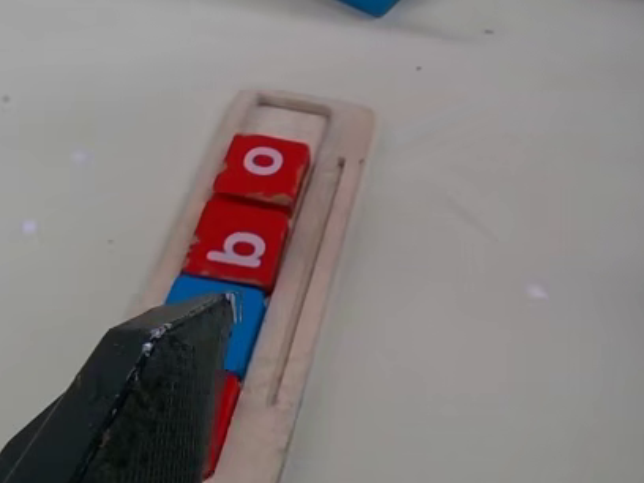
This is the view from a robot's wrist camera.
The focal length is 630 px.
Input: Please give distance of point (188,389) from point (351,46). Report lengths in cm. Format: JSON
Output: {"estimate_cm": 22.7}
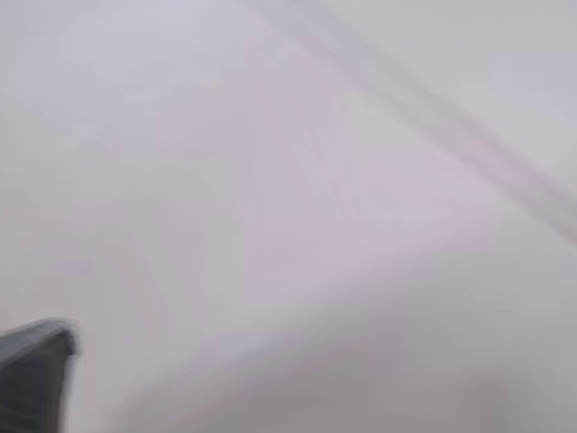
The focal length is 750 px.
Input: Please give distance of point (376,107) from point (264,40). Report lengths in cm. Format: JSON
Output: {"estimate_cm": 5.4}
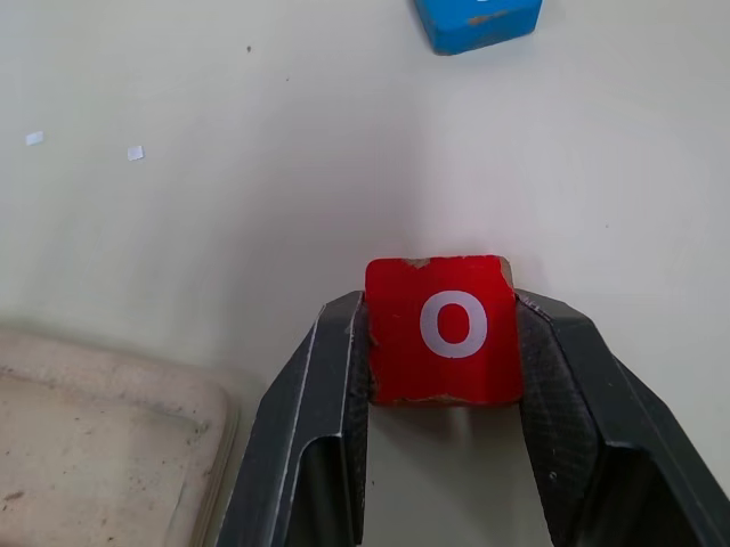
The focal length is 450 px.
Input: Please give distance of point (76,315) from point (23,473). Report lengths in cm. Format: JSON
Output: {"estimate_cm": 3.8}
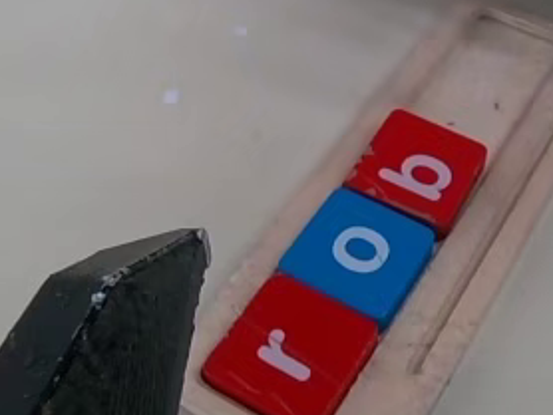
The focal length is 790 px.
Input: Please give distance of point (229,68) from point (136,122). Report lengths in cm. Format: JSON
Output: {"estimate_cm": 3.3}
